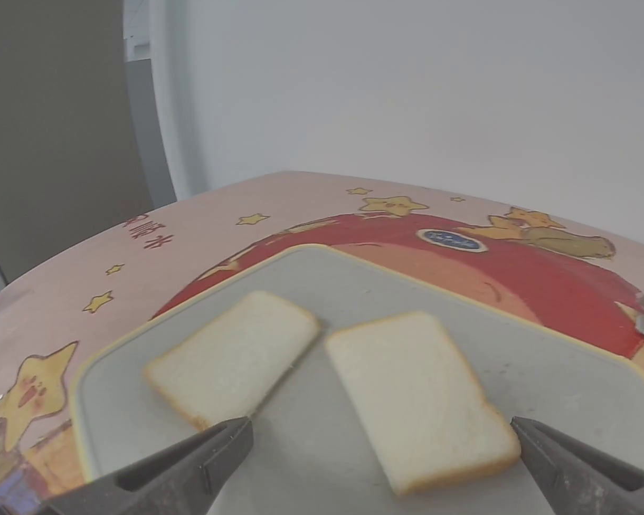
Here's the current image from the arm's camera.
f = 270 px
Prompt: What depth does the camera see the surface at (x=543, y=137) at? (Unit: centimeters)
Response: 26.2

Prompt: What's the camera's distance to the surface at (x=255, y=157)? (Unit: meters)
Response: 0.718

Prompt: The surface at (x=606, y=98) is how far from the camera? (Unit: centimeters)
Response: 18.7

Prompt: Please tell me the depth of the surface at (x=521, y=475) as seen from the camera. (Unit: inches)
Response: 2.3

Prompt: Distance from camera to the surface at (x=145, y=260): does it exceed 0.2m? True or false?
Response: true

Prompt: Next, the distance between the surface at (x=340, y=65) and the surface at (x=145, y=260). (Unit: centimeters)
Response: 43.6

